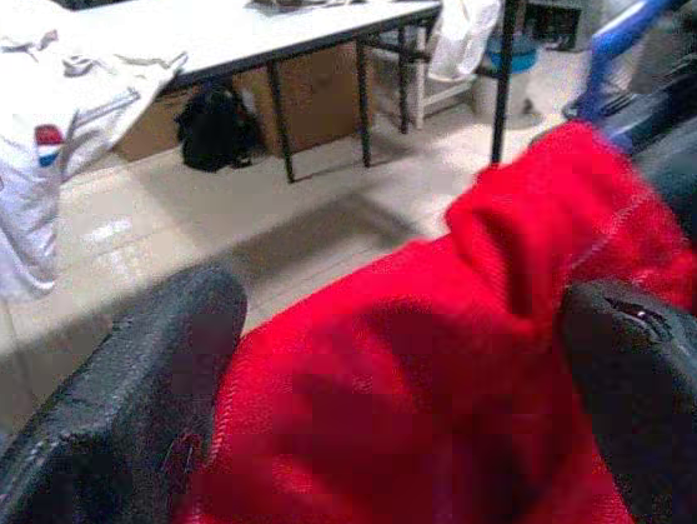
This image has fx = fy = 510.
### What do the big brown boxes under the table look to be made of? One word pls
cardboard

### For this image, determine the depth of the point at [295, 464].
8.9 centimetres

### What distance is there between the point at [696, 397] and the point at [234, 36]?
90.6 centimetres

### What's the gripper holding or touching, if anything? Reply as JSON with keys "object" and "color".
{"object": "cloth", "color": "red"}

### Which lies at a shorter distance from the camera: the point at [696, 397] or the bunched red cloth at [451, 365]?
the point at [696, 397]

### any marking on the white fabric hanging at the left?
a small red and blue patch

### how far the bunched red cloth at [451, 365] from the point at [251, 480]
3.9 centimetres

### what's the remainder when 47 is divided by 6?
It's 5

